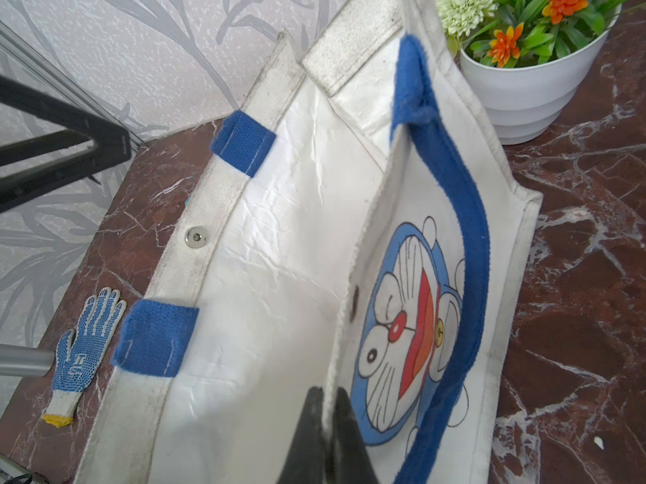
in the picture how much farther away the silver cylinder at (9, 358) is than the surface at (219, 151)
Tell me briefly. By about 284 millimeters.
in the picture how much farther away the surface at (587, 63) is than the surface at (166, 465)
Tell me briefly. By about 83 millimeters.
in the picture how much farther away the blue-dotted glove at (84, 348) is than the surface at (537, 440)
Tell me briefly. By about 276 millimeters.
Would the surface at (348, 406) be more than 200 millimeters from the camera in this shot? no
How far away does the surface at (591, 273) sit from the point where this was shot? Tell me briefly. The camera is 264 millimeters from the surface at (591, 273).
